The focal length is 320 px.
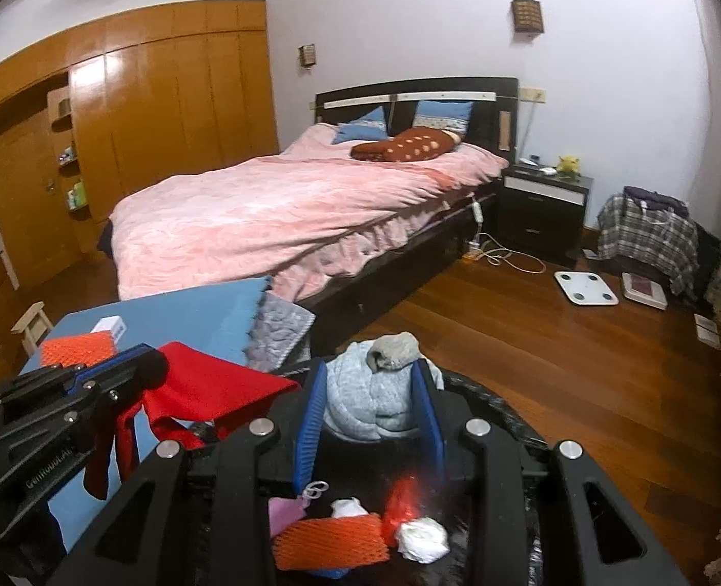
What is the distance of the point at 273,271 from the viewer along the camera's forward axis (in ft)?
2.726

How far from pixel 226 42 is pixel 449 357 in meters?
3.669

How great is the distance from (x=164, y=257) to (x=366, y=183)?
730 millimetres

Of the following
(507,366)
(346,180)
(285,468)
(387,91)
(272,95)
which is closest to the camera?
(285,468)

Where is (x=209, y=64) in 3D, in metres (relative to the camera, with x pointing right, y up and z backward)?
(-1.610, 2.390, -2.361)

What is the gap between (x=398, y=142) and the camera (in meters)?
1.518

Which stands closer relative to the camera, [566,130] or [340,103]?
[566,130]

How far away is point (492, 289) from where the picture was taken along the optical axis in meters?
1.341

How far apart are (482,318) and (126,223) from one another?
146.6 cm

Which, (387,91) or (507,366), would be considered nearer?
(507,366)

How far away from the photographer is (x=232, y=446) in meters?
0.069

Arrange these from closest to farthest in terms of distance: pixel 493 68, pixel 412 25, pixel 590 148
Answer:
pixel 590 148, pixel 493 68, pixel 412 25

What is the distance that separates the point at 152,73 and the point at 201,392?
11.391ft

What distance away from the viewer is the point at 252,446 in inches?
2.76

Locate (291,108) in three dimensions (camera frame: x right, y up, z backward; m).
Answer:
(-0.768, 2.009, -2.951)

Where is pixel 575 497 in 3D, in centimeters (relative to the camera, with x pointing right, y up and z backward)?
(4.8, -4.6, -4.7)

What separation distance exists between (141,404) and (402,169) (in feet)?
4.425

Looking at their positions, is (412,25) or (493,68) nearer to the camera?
(493,68)

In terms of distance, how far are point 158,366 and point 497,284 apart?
4.740 feet

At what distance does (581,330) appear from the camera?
103.2 cm

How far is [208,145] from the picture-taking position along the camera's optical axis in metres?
2.792

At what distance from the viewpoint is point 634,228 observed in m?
1.123

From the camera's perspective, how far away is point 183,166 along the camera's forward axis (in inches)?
105.31
